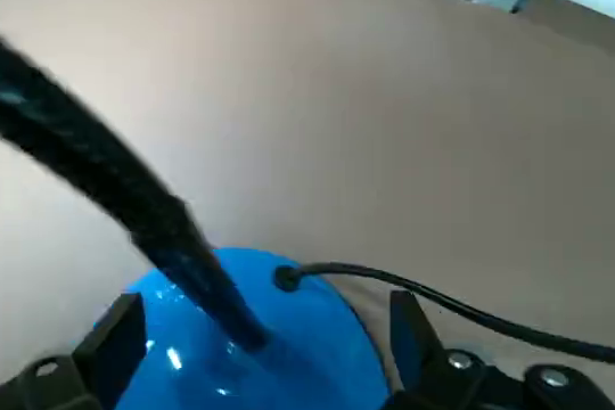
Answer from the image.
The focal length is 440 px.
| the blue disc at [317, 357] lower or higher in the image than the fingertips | lower |
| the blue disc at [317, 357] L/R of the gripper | right |
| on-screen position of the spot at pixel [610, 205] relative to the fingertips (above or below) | above |
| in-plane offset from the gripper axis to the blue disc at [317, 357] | 1.7 cm right, 2.7 cm down |
